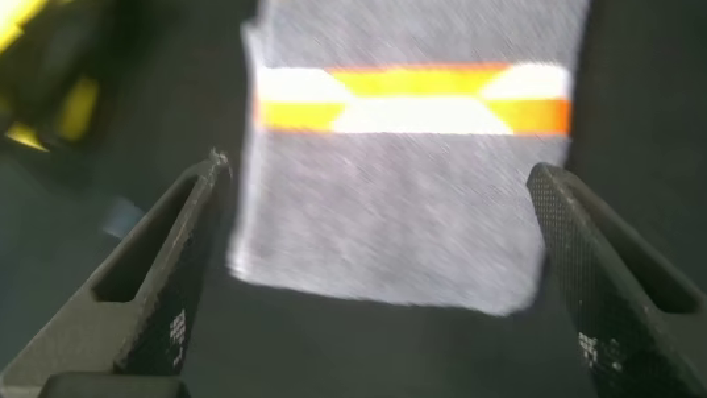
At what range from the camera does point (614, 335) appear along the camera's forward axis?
8.8cm

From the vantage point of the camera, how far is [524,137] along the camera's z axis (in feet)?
0.71

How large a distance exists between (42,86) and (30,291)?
0.16 meters

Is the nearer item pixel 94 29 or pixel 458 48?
pixel 458 48

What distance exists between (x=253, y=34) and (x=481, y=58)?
0.448 feet

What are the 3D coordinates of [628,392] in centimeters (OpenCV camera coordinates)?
(5.3, 3.8, 8.4)

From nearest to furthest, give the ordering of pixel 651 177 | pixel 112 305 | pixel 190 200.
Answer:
pixel 112 305 → pixel 190 200 → pixel 651 177

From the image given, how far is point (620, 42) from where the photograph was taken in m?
0.24

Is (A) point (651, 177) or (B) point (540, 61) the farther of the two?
(A) point (651, 177)

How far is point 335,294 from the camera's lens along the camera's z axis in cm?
26.3

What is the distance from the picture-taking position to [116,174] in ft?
0.97

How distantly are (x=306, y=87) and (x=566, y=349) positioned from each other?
215mm

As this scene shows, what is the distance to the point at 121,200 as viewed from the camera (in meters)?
0.30

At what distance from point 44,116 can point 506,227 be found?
0.29 metres

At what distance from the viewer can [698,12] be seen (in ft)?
0.76

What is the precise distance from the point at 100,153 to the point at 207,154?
8.4 cm

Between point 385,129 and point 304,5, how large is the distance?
85 millimetres

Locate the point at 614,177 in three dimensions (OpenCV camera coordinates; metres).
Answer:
(0.146, -0.012, 0.242)

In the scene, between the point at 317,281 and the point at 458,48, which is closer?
the point at 458,48

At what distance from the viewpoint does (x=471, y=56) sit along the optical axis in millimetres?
223

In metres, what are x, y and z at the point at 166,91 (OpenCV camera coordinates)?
(-0.127, -0.073, 0.285)

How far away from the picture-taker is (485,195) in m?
0.22

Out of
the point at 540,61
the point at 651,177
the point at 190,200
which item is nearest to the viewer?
the point at 190,200
